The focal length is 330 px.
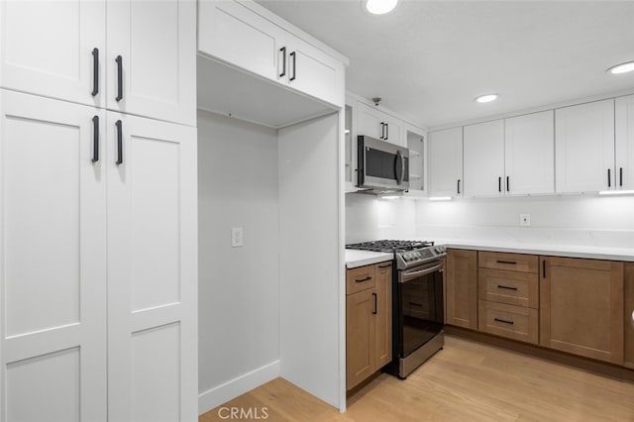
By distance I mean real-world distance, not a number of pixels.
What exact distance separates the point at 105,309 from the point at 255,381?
149cm

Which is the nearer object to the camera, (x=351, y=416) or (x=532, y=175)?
(x=351, y=416)

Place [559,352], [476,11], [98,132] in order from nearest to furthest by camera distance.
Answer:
[98,132] < [476,11] < [559,352]

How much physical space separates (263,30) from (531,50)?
1622mm

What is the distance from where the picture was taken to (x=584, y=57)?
6.91ft

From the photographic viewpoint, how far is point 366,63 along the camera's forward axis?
7.18 ft

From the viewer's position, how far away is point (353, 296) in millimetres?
2127

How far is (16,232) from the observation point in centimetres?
97

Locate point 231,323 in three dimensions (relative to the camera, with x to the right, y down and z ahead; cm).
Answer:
(-57, 75, 221)

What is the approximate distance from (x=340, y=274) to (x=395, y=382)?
100 centimetres

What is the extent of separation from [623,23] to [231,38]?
2013 mm

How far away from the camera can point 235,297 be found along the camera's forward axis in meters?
2.23

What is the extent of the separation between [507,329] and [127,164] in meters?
3.17

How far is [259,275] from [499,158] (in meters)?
2.61

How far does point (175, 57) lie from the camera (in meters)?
1.28

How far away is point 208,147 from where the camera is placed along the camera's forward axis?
2.07 m

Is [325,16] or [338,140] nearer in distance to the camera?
[325,16]

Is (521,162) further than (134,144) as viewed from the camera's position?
Yes

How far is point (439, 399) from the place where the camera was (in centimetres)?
217

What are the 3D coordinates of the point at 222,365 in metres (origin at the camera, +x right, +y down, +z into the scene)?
(-0.61, 1.00, 2.15)

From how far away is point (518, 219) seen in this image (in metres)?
3.40

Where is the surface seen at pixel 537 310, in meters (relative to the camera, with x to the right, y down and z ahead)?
(1.85, 0.83, 2.78)

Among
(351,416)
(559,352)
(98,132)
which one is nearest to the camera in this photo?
(98,132)
